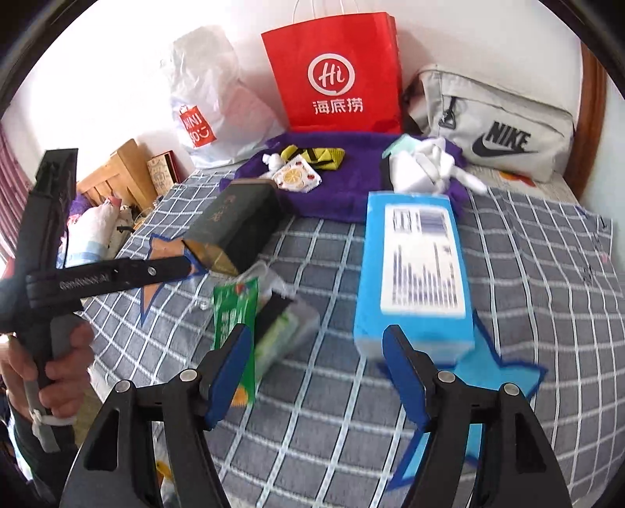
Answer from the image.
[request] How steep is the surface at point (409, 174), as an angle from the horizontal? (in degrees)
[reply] 31
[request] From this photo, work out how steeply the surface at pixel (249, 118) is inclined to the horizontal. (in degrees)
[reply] 85
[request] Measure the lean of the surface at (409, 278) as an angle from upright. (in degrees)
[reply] 89
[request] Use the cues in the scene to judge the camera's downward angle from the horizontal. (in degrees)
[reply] 48
